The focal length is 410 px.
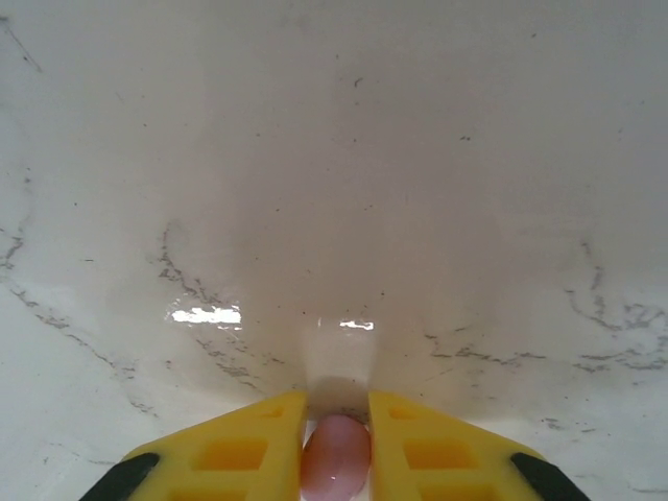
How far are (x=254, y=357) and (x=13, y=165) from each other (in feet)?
0.19

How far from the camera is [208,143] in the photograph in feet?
0.23

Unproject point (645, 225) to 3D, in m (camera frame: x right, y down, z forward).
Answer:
(0.053, -0.005, 0.069)

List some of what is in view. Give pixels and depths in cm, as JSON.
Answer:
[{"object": "pink earbud", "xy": [335, 459], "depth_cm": 8.7}]

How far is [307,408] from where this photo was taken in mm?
91

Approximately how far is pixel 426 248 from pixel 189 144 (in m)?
0.04

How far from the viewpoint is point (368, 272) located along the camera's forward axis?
78 mm

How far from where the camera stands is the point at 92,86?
67 millimetres

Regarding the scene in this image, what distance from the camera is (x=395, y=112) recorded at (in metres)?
0.07

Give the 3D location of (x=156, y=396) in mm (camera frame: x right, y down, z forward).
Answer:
(-42, 34, 97)

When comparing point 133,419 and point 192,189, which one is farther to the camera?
point 133,419

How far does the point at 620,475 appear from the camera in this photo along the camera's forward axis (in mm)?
96

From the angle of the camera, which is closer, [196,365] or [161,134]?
[161,134]

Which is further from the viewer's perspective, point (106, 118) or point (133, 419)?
point (133, 419)

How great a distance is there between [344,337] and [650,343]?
0.196 feet

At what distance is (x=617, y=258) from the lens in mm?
72

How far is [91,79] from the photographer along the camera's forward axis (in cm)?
6.7

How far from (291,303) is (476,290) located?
0.117ft
